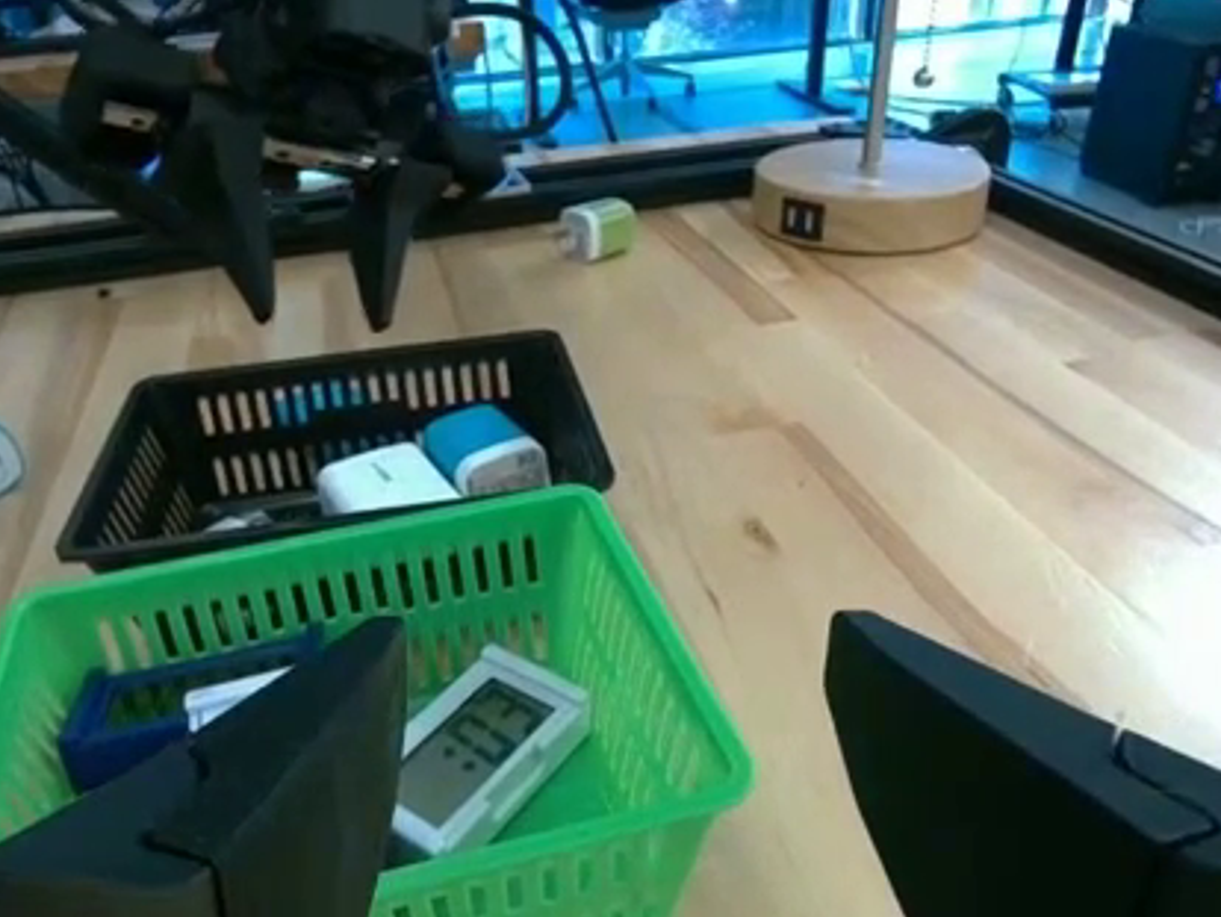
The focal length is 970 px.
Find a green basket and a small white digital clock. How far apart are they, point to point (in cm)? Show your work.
Green basket: pixel (499, 570), depth ≈ 26.6 cm
Small white digital clock: pixel (499, 729), depth ≈ 24.8 cm
Difference in the image plane ≈ 4.0 cm
Depth difference = 26.6 - 24.8 = 1.8 cm
Distance = √(difference in the image plane² + depth difference²) = √(4.0² + 1.8²) = 4.4 cm
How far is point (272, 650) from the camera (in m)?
0.249
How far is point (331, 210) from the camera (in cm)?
62.0
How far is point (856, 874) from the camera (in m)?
0.223
